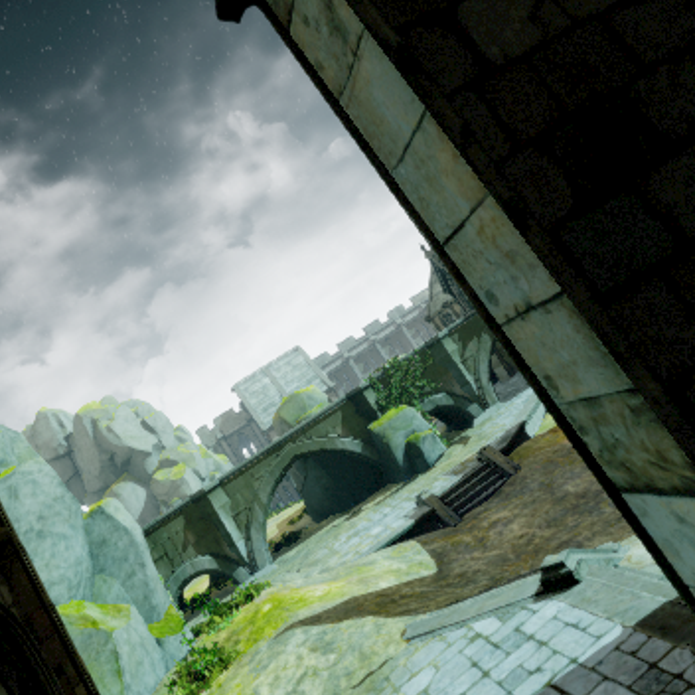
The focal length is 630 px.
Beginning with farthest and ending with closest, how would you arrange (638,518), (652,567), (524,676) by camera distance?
(652,567) > (524,676) > (638,518)

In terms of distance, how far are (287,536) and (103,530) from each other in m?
16.0

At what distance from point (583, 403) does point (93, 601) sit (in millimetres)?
19837

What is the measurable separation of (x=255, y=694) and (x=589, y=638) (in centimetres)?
809

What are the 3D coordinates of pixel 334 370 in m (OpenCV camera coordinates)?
(-1.63, 2.30, 71.39)

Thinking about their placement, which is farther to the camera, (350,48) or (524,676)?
(524,676)

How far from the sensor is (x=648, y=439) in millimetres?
3292

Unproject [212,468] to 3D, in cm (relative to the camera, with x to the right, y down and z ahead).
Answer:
(-1364, 1189, 6341)

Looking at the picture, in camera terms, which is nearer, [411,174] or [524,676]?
[411,174]

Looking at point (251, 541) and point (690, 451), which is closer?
point (690, 451)

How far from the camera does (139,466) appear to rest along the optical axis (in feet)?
202

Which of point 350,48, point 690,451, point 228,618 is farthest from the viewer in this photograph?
point 228,618

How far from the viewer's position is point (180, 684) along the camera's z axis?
17.0 meters

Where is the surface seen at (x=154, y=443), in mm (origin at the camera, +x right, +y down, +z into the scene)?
(-19454, 9432, 63162)

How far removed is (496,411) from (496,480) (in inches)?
411

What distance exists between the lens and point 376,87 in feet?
11.6

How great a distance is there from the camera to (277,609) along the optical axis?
738 inches

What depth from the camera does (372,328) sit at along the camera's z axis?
7697 cm

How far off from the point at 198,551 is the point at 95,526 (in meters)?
10.9

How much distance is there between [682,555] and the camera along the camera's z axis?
3.66 metres

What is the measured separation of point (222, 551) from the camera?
102ft

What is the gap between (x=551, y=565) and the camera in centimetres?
1207

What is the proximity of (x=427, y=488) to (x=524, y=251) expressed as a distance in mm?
24510
